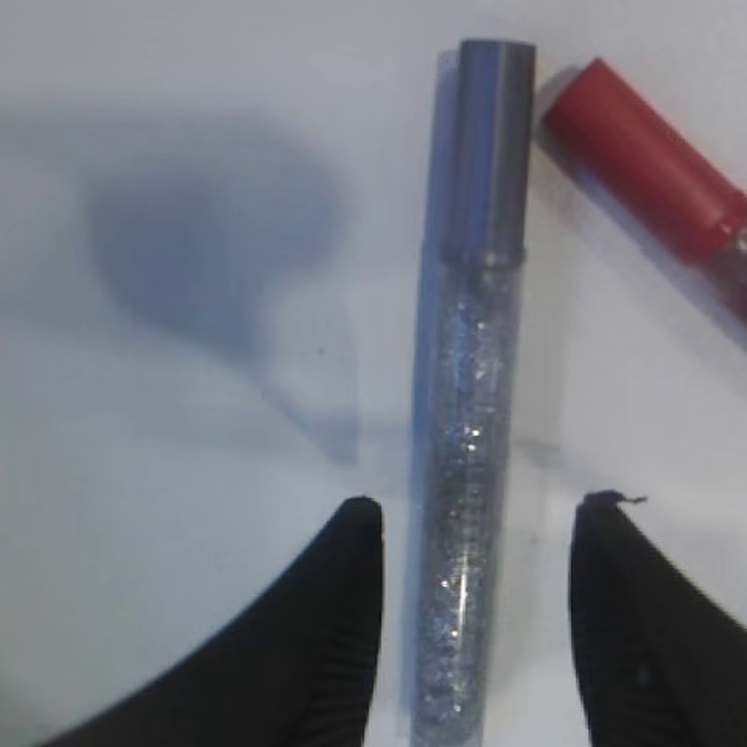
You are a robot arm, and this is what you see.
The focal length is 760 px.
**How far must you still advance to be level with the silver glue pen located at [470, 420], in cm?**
It's 1.4 centimetres.

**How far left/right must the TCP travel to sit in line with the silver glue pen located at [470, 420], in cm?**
Something like 0.1 centimetres to the left.

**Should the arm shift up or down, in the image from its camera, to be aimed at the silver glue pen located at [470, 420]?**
Up, toward the silver glue pen located at [470, 420].

